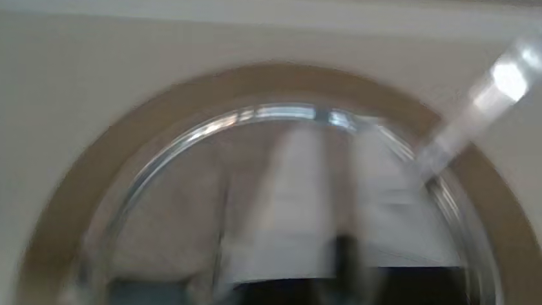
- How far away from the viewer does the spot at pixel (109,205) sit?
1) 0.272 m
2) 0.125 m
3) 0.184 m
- 1
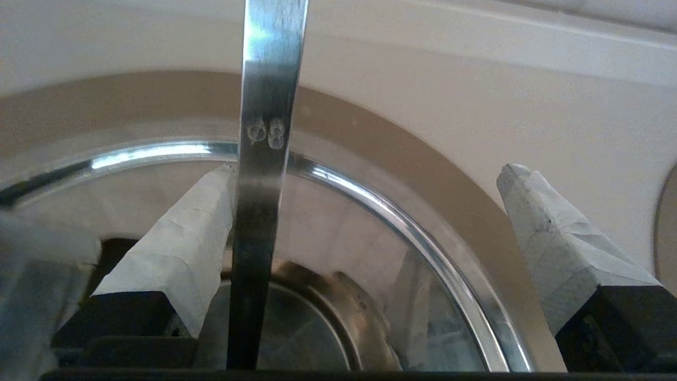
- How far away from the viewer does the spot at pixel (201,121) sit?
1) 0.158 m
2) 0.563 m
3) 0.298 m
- 1
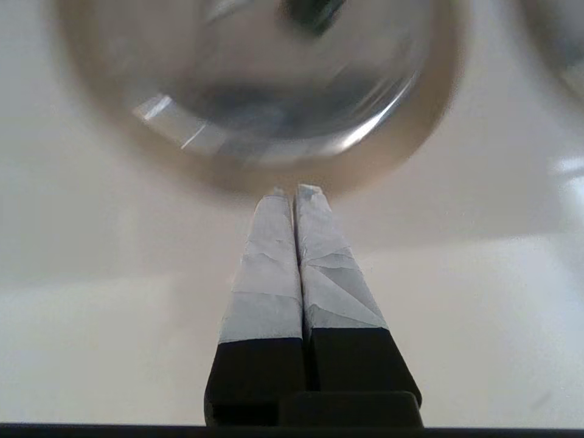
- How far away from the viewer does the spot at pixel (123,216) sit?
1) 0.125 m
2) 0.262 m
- 2
